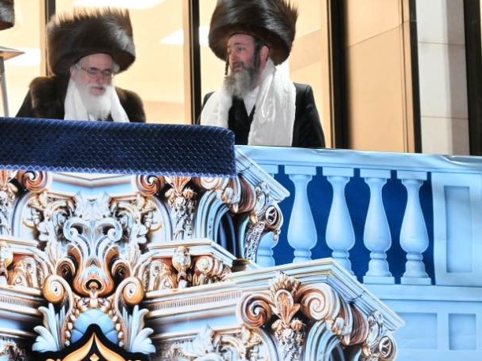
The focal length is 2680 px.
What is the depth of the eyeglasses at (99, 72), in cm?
1135.0
